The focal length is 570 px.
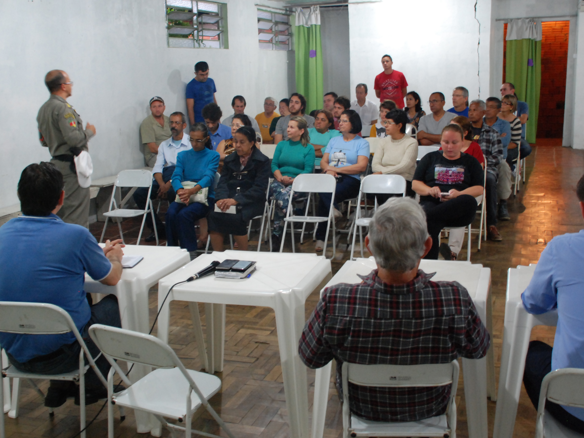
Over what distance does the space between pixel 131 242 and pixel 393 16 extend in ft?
22.7

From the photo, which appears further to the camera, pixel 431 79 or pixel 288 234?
pixel 431 79

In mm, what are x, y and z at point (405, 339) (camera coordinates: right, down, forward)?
(340, 361, 1712)

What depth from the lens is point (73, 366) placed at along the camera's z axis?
2.39 metres

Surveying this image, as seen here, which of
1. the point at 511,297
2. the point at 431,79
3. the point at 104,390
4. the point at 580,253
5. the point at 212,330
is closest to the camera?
the point at 580,253

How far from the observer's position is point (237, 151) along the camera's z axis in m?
4.94

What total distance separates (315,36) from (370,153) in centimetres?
549

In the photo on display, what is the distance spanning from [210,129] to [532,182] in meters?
4.46

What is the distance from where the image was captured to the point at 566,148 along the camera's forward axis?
11.0 metres

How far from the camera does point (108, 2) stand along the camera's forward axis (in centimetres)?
694

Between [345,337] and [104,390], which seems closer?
[345,337]

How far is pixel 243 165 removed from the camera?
501 cm

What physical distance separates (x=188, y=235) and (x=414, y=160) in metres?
2.11

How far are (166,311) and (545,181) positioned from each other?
6.82m

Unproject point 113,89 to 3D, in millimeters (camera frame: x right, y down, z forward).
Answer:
(-2180, -1582, 7071)

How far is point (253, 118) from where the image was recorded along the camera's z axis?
8.50m

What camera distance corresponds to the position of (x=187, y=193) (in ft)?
16.2

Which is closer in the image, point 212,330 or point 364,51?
point 212,330

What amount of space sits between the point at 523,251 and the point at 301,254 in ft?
9.21

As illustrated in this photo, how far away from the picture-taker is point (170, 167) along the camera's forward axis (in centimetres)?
585

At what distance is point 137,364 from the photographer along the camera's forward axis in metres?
2.52

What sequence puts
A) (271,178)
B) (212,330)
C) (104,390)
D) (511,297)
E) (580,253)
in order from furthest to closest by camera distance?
(271,178) > (212,330) > (104,390) > (511,297) > (580,253)

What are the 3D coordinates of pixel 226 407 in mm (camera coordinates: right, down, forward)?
(-308, 893, 2748)
